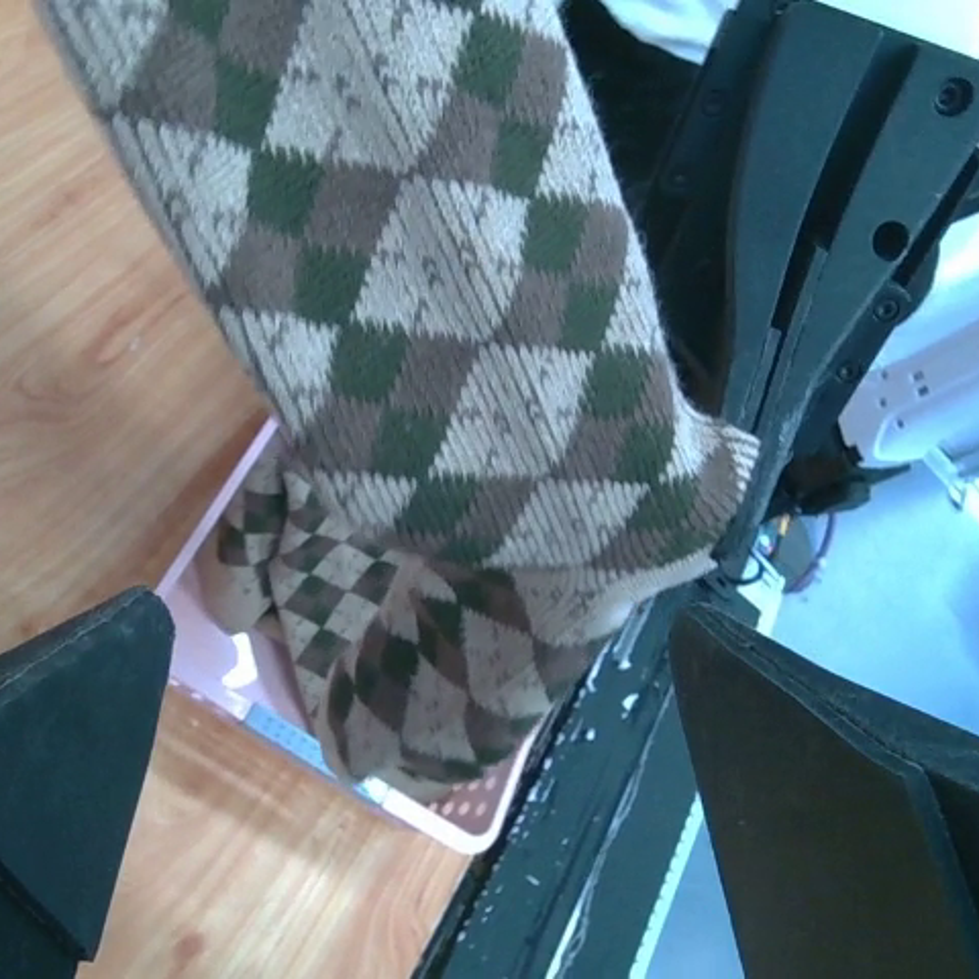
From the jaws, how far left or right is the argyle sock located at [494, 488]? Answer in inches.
right: 0.5 inches
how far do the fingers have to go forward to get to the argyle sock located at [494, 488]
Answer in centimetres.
about 1.6 centimetres
